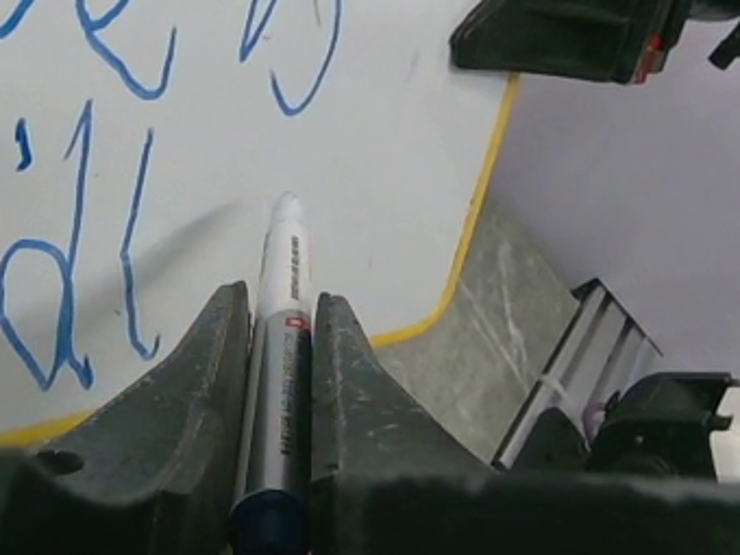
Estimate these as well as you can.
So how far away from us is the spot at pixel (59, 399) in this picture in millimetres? 241mm
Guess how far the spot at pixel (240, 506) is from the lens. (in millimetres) 95mm
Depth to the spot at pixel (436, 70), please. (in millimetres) 298mm
